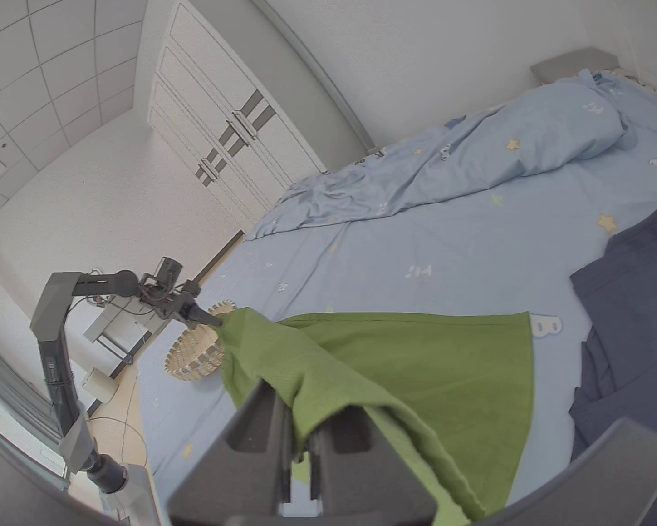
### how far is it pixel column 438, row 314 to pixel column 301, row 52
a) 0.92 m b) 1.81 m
b)

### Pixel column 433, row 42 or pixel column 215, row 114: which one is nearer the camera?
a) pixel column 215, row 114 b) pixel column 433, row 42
b)

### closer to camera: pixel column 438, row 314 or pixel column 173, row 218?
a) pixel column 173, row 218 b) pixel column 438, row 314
b)

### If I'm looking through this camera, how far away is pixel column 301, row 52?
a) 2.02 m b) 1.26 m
b)

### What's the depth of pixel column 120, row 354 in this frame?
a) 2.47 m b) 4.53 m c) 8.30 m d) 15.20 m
a)

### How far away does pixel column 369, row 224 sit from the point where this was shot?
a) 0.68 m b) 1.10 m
a)

